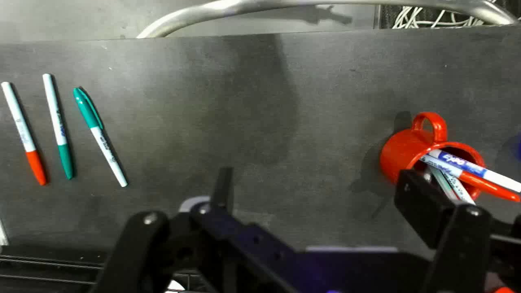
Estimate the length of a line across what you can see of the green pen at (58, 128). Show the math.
Physical size ≈ 13.9 cm
Opposite edges: (45, 73), (70, 178)
Size in pixels = √((70 − 45)² + (178 − 73)²) = 108 px
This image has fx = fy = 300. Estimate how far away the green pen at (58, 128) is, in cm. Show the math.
Distance from the camera = focal length × physical size / size in pixels = 300 × 13.9 / 108 = 38.6 cm
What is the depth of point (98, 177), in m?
0.412
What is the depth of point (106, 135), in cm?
39.3
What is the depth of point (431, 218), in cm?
12.9
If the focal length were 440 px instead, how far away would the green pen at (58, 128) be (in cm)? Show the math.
Distance from the camera = focal length × physical size / size in pixels = 440 × 13.9 / 108 = 56.6 cm
